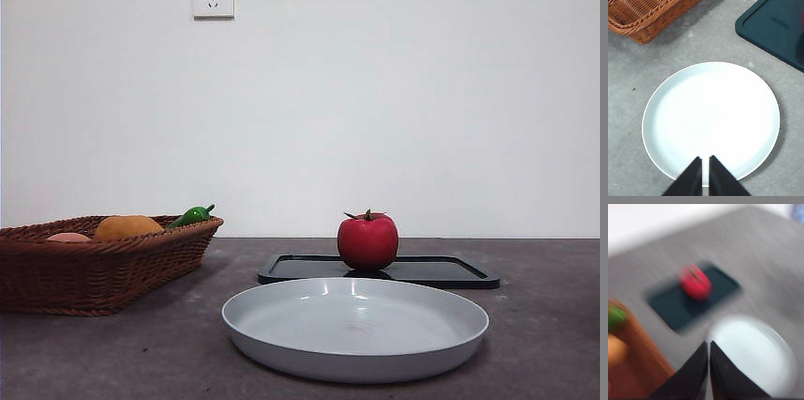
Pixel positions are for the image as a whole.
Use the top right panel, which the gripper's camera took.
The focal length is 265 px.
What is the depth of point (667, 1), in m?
0.42
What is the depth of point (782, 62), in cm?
40.2
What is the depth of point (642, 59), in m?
0.45
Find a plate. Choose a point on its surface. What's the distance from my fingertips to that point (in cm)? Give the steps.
Where the fingertips would meet: pixel (706, 164), depth ≈ 12.3 cm
Plate: pixel (710, 118), depth ≈ 37.1 cm
Forward = object depth − fingertip depth = 37.1 − 12.3 = 24.8 cm
Right of the fingertips ≈ 0.8 cm
Down from the fingertips ≈ -0.5 cm
Total distance = √(forward² + right² + down²) = √(24.8² + 0.8² + (-0.5)²) = 24.8 cm
